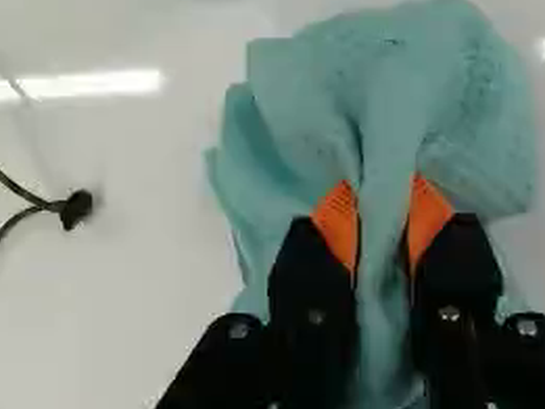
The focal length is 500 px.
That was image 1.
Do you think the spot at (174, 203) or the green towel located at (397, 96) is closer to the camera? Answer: The green towel located at (397, 96).
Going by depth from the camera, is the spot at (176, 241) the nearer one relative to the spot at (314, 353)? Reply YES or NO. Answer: NO.
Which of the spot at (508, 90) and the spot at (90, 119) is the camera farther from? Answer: The spot at (90, 119).
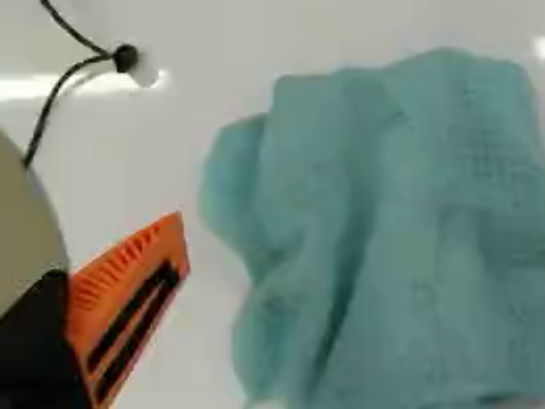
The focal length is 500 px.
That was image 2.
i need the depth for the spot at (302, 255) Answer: Around 24.4 cm.
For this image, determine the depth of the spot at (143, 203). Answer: Around 32.3 cm.
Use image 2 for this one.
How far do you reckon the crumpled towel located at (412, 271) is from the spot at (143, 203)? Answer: Around 17.0 cm.
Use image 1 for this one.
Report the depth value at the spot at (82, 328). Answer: Around 29.1 cm.
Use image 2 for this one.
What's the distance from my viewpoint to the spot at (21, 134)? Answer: Around 35.1 cm.
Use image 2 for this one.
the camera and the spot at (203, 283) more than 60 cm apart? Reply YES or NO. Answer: NO.
